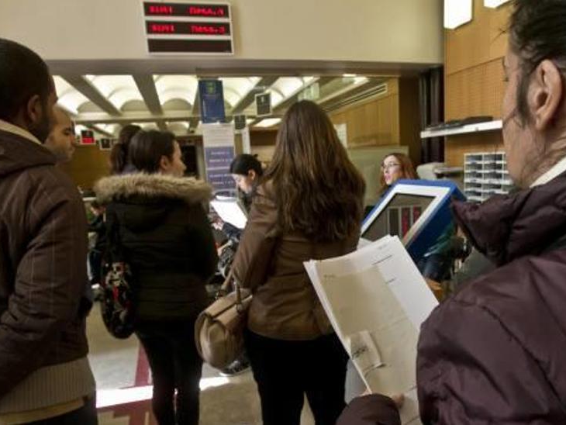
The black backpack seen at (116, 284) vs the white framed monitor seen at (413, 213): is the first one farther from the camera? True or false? true
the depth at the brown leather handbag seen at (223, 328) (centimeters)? 143.5 cm
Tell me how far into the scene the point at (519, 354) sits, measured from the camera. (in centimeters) 55.0 cm
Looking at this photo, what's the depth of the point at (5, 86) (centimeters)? 103.3 cm
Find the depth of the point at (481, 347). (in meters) 0.562 m
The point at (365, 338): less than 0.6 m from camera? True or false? false
